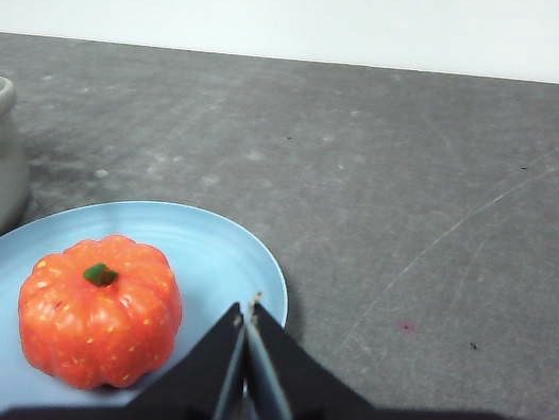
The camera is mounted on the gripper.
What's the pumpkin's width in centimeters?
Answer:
7.5
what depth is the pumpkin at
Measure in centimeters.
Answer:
22.3
